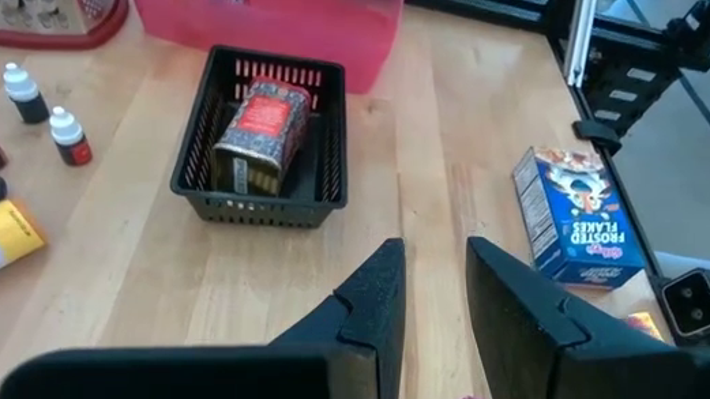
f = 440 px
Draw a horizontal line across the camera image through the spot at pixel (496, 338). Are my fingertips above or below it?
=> Above.
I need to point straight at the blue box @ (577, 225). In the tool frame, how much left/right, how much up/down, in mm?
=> 137 millimetres right; 102 millimetres down.
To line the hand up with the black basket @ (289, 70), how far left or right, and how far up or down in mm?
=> 98 millimetres left; 13 millimetres up.
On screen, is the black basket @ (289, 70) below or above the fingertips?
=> Above.
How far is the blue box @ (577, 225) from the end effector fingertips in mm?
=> 281 millimetres.
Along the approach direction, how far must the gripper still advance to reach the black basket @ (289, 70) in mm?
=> 284 millimetres.
